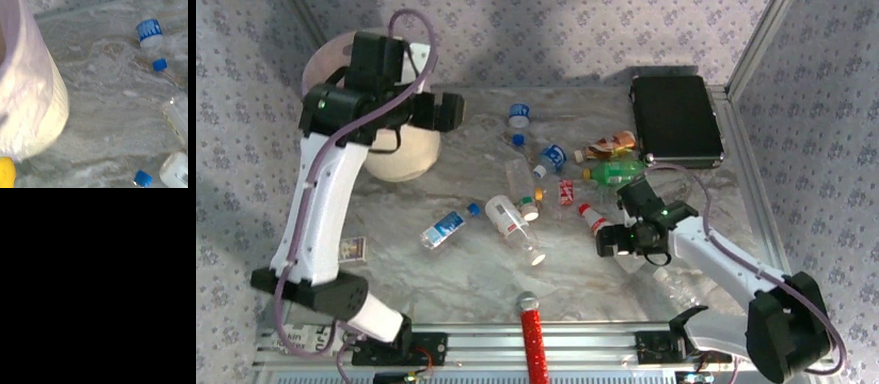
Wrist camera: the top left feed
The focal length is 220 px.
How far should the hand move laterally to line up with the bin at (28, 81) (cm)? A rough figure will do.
Left 9 centimetres.
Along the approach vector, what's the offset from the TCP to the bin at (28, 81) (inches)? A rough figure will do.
5 inches.
